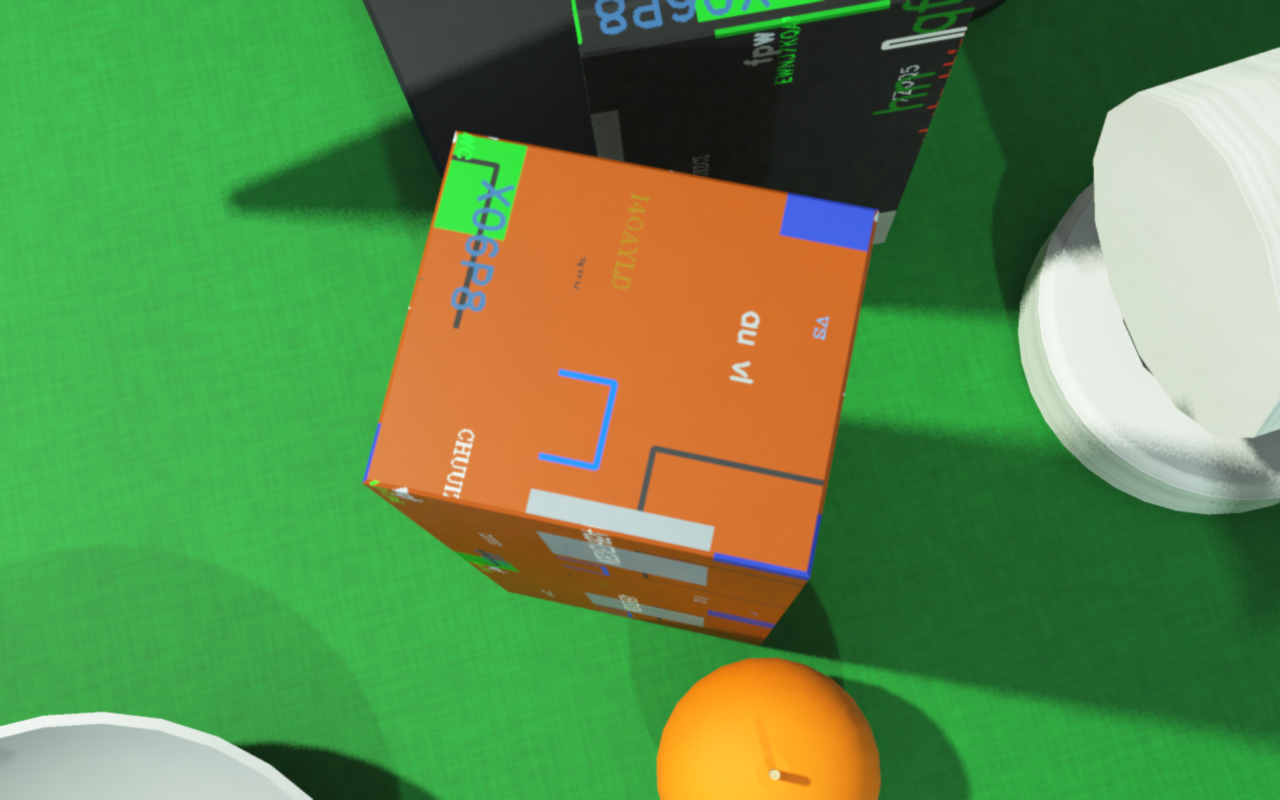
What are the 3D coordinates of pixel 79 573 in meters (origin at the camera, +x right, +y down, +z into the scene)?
(-0.181, 0.056, 0.444)

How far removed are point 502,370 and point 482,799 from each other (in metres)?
0.217

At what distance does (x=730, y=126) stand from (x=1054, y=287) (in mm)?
129

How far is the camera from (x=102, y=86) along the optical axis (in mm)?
485

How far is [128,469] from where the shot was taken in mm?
452

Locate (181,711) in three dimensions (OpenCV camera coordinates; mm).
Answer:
(-144, 98, 433)

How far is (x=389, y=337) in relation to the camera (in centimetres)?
45.9

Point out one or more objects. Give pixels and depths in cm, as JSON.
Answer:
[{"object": "box", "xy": [624, 383], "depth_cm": 24.8}]

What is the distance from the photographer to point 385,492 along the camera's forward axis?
25.2 cm

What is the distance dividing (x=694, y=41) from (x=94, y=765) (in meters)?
0.271

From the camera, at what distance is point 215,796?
1.323ft

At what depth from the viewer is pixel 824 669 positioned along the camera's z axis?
0.428 m

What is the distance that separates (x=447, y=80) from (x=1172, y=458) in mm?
264

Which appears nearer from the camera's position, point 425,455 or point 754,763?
point 425,455

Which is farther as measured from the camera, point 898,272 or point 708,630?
point 898,272

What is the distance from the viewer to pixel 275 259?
46.7 centimetres

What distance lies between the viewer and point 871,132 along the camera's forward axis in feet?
1.209

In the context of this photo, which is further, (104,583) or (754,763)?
(104,583)
